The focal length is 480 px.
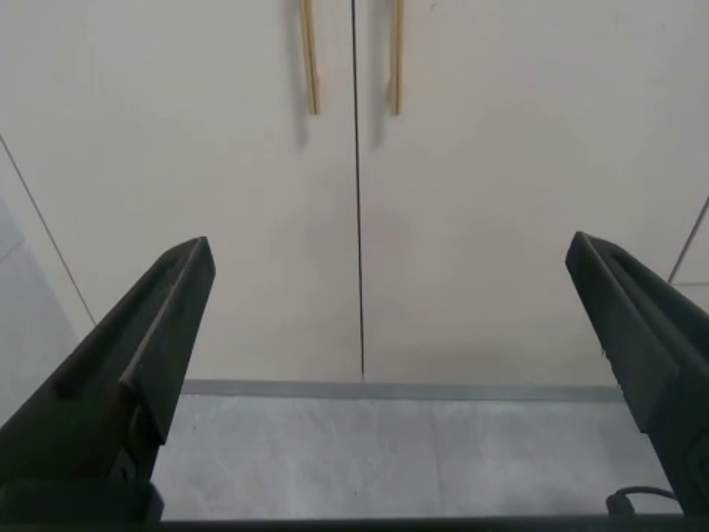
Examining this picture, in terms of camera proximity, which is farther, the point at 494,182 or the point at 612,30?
the point at 494,182

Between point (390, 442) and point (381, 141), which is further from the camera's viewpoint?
point (390, 442)

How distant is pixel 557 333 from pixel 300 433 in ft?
1.448

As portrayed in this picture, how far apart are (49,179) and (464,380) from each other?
61.3 cm

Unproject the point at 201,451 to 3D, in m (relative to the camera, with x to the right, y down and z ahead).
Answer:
(-0.254, 0.306, 0.783)

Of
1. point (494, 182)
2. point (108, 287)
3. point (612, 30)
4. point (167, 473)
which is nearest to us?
point (612, 30)

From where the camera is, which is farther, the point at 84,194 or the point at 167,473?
the point at 167,473

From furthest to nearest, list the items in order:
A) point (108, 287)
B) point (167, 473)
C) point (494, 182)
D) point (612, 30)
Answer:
1. point (167, 473)
2. point (108, 287)
3. point (494, 182)
4. point (612, 30)

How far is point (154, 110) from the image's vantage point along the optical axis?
1.594ft

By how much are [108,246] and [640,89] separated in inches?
24.19

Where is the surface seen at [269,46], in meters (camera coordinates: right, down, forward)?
(-0.080, -0.204, 0.447)

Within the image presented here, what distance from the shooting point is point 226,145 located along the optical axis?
50.8cm

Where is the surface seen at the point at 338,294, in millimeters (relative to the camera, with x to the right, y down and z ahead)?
(-22, 38, 634)

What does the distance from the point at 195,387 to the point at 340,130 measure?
565mm

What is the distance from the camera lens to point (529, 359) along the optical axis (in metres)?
0.706

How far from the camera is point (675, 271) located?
599 millimetres

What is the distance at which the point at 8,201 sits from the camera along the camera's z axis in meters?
0.552

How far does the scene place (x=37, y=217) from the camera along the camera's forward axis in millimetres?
565

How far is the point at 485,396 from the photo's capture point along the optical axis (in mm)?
831

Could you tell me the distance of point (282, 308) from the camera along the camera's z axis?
25.56 inches

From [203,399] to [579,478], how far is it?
2.099ft

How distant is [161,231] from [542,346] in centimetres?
53.9

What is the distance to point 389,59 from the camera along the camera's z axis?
456 mm
